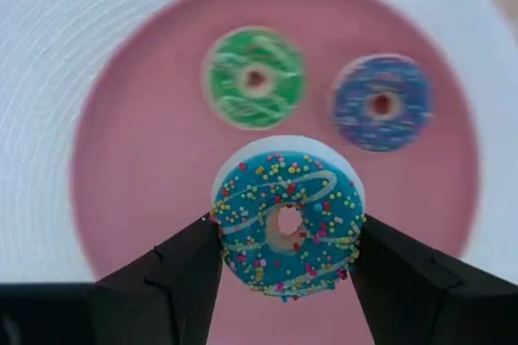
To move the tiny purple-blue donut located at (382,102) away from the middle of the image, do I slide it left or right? right
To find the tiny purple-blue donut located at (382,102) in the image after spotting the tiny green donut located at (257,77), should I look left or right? right
